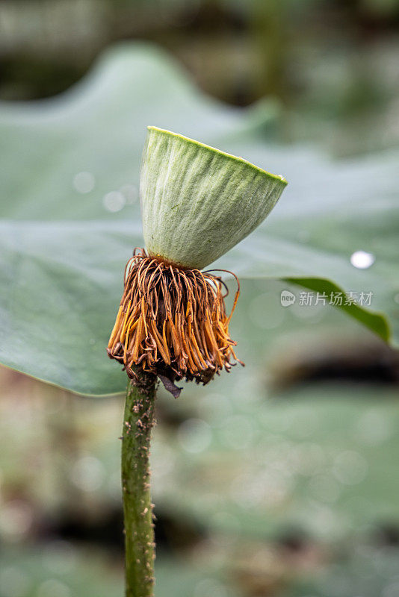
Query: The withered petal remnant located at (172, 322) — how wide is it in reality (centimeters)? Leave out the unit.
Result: 7.0
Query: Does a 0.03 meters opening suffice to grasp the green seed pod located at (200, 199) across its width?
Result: nope
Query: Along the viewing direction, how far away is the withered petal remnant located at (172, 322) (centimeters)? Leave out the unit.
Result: 44.1
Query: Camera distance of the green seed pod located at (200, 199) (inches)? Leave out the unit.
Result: 16.7
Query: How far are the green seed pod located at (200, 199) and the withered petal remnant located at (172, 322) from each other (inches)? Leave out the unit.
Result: 2.5
